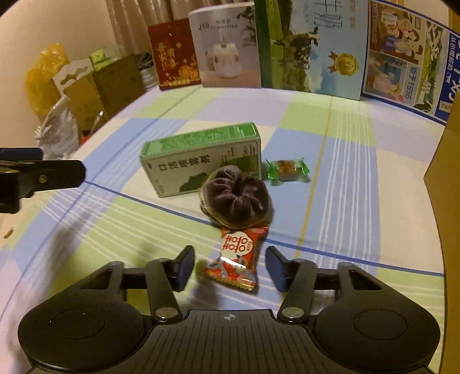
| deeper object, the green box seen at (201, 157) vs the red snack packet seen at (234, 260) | The green box |
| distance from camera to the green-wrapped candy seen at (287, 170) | 22 centimetres |
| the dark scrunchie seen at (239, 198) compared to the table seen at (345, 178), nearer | The dark scrunchie |
